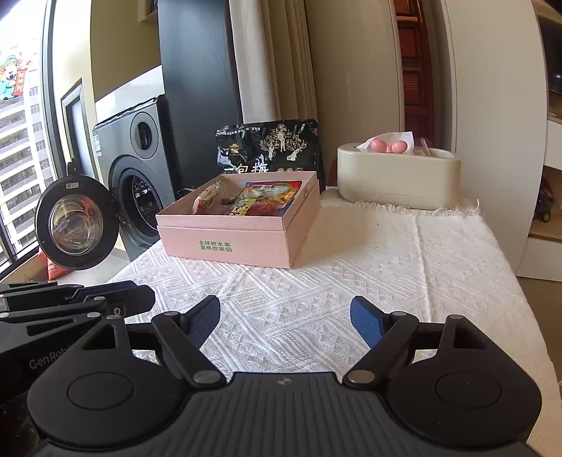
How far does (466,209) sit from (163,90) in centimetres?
94.8

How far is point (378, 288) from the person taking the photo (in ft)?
0.874

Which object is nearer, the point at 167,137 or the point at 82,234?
the point at 167,137

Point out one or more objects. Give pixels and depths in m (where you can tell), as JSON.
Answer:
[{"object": "window", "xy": [21, 140]}, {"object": "white woven tablecloth", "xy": [334, 281], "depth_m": 0.286}, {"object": "cream oval tissue holder", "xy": [398, 175], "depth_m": 0.416}, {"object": "black printed bag", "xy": [270, 150], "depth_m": 0.521}]

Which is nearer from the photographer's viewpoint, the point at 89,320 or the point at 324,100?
the point at 89,320

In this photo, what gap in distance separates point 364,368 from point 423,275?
0.257 m

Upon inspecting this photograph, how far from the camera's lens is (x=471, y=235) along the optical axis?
0.332 meters

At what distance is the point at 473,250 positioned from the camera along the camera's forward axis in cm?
29.8

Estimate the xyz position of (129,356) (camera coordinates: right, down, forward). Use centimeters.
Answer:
(-4.2, 3.2, 5.7)

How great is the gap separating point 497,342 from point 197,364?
0.828 ft

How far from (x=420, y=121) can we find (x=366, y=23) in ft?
1.921

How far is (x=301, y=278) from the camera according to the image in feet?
0.982

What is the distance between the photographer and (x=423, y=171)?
0.394 m

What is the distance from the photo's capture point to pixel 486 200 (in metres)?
0.830

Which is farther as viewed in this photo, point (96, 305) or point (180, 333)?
point (96, 305)

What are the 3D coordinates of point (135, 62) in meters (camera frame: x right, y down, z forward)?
(-0.819, -0.965, 1.036)

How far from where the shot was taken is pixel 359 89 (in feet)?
2.509

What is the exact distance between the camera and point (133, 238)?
121.3cm
